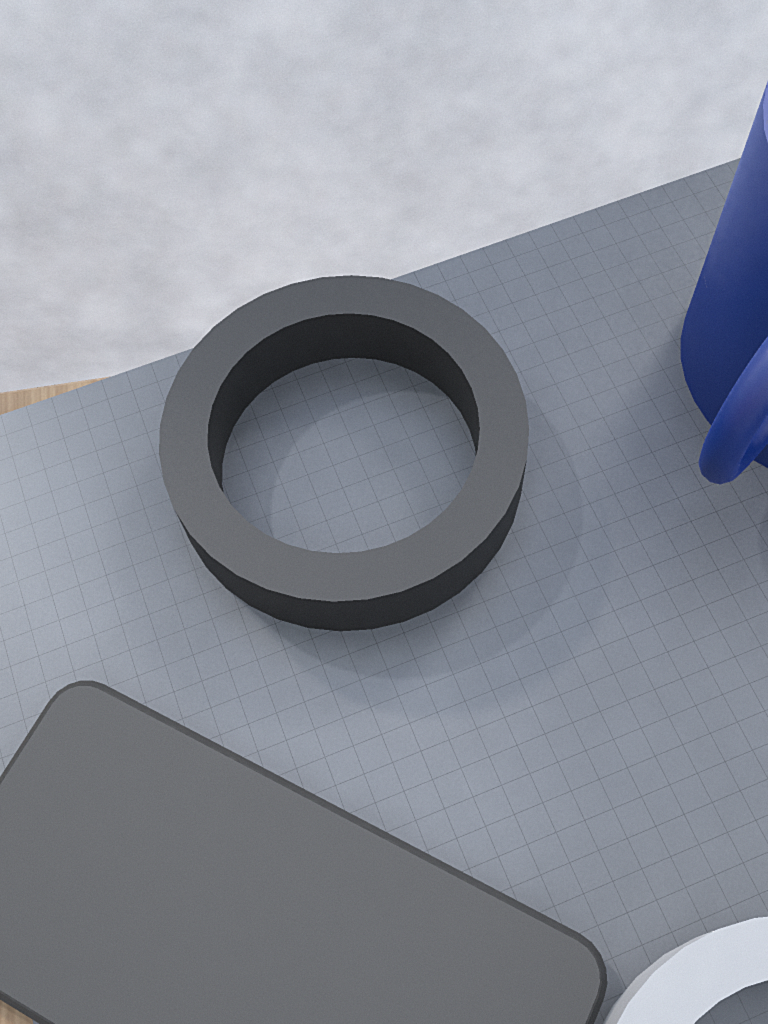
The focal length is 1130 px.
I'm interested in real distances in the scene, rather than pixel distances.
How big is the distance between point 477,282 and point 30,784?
201 millimetres

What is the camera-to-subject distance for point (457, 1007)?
26.7cm

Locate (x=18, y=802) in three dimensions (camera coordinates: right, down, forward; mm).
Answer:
(-94, 75, 291)

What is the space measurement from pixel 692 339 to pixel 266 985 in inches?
8.34

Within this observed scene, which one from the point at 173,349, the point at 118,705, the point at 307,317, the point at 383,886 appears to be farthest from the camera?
the point at 173,349

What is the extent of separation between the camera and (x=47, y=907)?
0.919 ft

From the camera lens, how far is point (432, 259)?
0.828m

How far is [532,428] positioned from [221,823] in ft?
0.475

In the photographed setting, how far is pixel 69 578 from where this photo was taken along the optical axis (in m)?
0.326

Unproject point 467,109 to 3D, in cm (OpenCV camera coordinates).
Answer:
(5.1, -24.8, 69.8)

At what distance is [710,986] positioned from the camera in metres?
0.252

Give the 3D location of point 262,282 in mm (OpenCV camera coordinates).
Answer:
(-88, -167, 823)

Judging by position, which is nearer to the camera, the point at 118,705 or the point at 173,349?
the point at 118,705

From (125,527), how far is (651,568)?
0.499ft

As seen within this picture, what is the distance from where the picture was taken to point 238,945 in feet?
0.901

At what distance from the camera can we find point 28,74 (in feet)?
2.053

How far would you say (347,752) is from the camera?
302 mm

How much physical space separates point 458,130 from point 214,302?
0.228 m

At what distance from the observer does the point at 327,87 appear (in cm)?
66.6

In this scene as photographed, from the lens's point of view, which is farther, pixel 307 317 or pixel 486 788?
pixel 307 317

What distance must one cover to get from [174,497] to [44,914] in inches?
4.35

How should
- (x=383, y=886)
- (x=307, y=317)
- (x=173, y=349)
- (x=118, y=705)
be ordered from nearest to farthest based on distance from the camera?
(x=383, y=886) → (x=118, y=705) → (x=307, y=317) → (x=173, y=349)

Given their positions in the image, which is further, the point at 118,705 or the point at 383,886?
the point at 118,705
